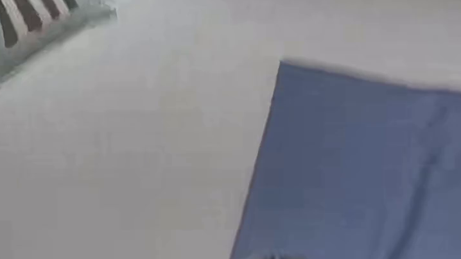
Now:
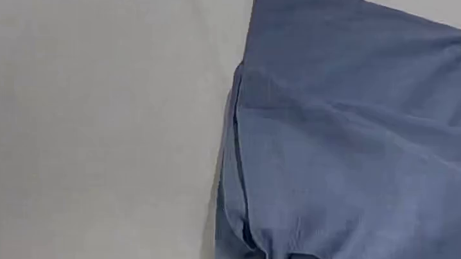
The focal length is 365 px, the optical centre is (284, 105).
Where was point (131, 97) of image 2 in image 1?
[194, 149]
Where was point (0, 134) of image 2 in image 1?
[103, 170]
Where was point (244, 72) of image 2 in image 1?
[266, 132]
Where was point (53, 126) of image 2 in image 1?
[142, 165]
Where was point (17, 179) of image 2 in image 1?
[119, 194]
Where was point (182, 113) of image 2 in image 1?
[228, 156]
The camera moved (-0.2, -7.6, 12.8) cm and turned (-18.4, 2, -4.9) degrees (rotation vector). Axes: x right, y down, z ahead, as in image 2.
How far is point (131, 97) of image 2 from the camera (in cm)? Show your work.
Match in image 1: (194, 149)
Lens distortion: too large to triangulate
Depth by eye ≈ 23.2 cm
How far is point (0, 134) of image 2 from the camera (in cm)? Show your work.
Match in image 1: (103, 170)
Lens distortion: too large to triangulate
Depth by eye ≈ 19.3 cm
